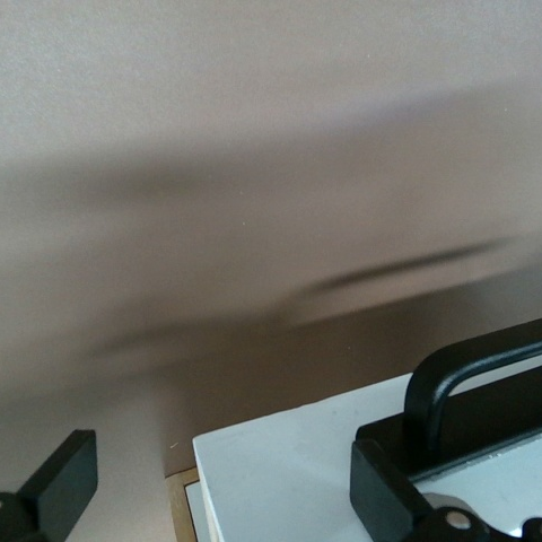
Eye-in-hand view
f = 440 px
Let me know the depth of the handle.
0.159 m

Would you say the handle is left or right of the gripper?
Right

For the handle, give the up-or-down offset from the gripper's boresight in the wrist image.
0.034 m up

